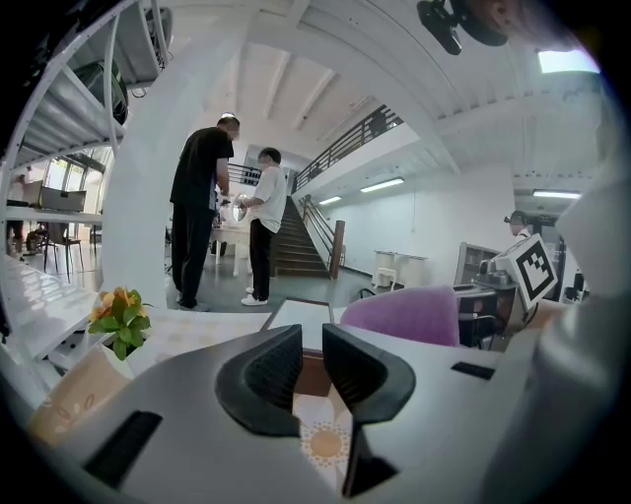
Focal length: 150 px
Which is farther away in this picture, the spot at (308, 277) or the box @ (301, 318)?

The spot at (308, 277) is farther.

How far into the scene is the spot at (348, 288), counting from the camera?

Maybe 2.56 metres.

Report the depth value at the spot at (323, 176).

Roughly 3.88 metres.

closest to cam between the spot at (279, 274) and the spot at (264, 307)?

the spot at (264, 307)

